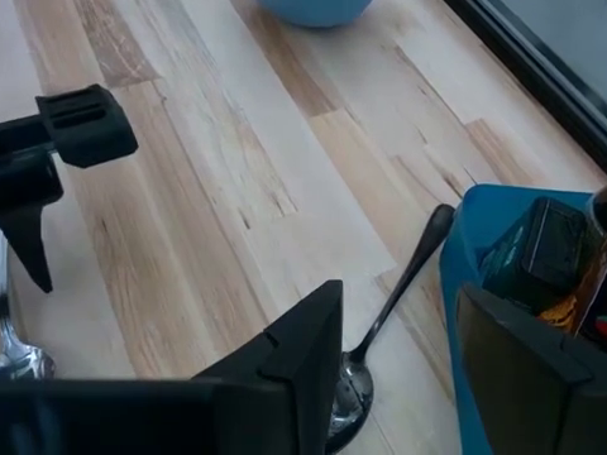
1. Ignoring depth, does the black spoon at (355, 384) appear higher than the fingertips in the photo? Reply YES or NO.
NO
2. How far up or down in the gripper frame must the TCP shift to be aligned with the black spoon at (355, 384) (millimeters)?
110 mm down
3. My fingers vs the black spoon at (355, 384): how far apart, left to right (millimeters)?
15 mm to the left
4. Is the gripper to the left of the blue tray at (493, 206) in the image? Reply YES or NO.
YES
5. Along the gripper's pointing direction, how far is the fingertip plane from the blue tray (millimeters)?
about 159 mm
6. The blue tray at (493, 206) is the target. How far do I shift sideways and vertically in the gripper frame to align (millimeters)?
74 mm to the right and 24 mm down
